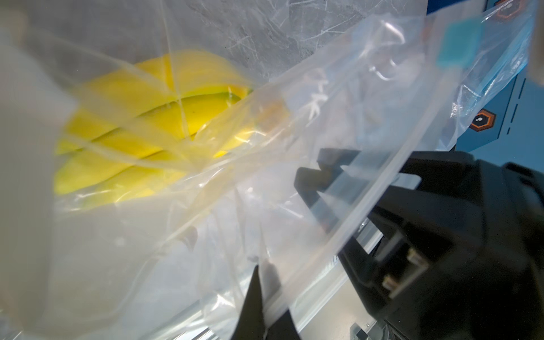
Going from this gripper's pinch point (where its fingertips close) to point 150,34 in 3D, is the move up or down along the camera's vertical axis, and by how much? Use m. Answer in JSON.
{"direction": "up", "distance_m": 0.160}

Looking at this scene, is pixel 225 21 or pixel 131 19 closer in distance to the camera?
pixel 131 19

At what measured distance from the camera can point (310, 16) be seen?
0.823ft

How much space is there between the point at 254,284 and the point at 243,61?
212mm

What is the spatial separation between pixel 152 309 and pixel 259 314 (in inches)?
9.78

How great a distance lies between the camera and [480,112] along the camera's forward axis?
420mm

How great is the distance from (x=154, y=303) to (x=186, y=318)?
5.8cm

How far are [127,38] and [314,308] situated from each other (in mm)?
553

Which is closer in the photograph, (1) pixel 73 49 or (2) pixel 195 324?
(1) pixel 73 49

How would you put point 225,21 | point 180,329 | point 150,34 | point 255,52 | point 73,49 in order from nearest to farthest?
point 73,49 → point 150,34 → point 225,21 → point 255,52 → point 180,329

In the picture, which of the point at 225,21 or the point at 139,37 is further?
the point at 225,21

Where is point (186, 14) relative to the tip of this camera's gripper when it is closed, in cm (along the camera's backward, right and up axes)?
(-8.4, -7.5, 18.5)

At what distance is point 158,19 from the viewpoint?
169mm

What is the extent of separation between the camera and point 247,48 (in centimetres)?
21.7

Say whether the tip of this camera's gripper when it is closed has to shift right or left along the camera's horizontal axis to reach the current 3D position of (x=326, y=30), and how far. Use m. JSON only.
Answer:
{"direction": "right", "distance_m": 0.085}

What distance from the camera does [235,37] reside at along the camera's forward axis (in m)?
0.207

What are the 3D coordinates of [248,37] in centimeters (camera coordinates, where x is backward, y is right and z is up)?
(-21.4, -2.0, 13.6)

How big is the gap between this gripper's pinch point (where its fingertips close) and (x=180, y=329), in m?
0.262

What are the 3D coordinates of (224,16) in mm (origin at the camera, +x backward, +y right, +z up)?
(-197, -43, 145)

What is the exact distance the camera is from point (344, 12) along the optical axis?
0.278 meters

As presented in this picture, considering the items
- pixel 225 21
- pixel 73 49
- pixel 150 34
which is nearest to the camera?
pixel 73 49

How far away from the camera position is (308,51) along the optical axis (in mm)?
261

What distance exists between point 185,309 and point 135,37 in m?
0.305

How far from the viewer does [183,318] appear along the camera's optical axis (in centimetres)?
26.4

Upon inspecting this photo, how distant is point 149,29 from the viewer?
6.60 inches

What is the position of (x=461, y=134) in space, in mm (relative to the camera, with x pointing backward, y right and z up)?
(-456, 468, 73)

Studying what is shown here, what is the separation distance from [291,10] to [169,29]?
0.483 feet
